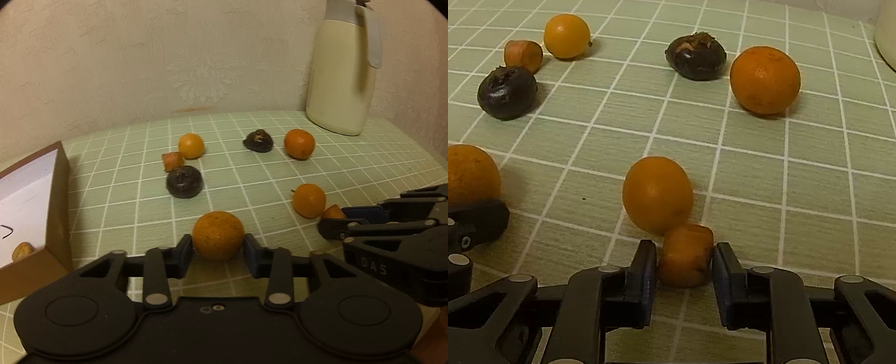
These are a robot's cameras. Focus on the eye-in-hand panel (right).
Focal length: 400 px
Distance, the tangerine near (763, 78) to the smooth orange fruit near (656, 195)?
A) 0.036m B) 0.100m C) 0.060m D) 0.166m
Answer: B
Distance, the point at (597, 288) to the small orange fruit chunk near (686, 253)?
A) 0.042m B) 0.061m
Answer: B
Distance, the point at (515, 78) to the point at (781, 1)?
A) 0.281m B) 0.497m
Answer: A
